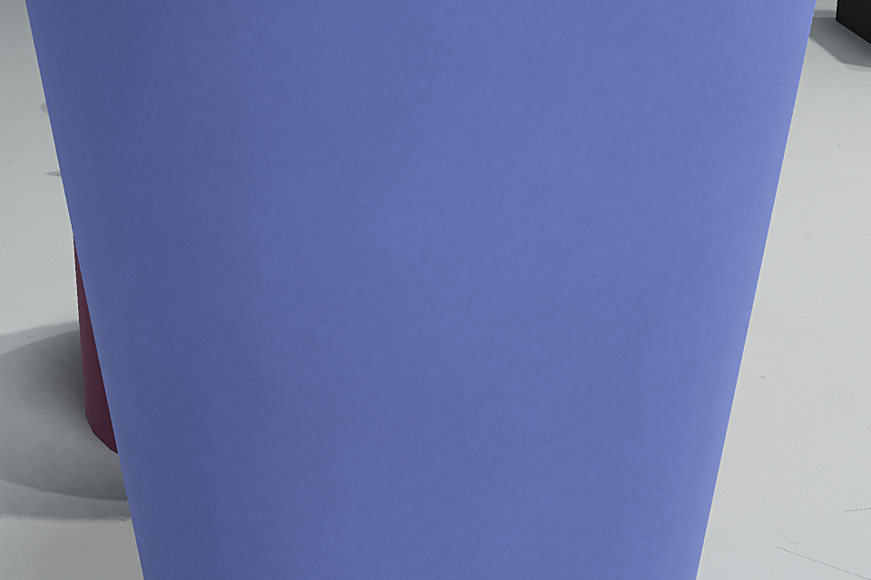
- camera depth of the spot at (x=338, y=217): 137mm.
- the spot at (x=552, y=305) depth estimate: 142mm.
- camera range to the spot at (x=187, y=230): 144mm.
- distance between the spot at (x=415, y=328) and the spot at (x=689, y=329): 31mm.
